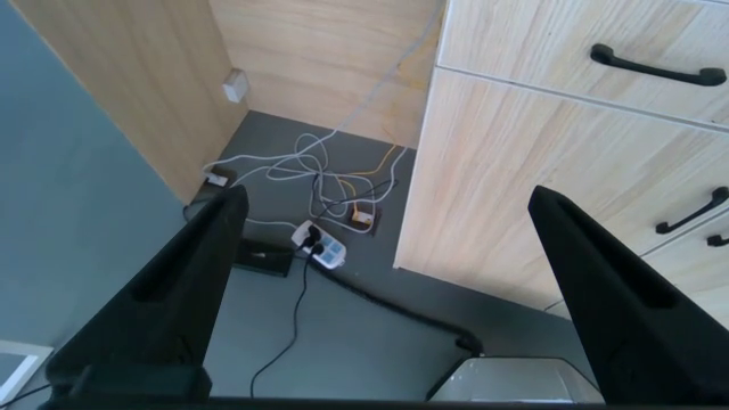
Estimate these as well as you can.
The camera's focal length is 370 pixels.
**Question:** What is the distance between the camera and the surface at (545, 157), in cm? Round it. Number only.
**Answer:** 57

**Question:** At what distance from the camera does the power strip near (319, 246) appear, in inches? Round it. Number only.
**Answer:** 44

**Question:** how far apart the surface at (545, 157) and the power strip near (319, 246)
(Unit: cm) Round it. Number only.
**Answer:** 71

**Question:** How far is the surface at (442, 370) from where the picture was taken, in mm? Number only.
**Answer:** 996

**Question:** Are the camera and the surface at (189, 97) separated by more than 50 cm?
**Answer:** Yes.

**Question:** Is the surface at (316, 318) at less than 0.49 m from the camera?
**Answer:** No.

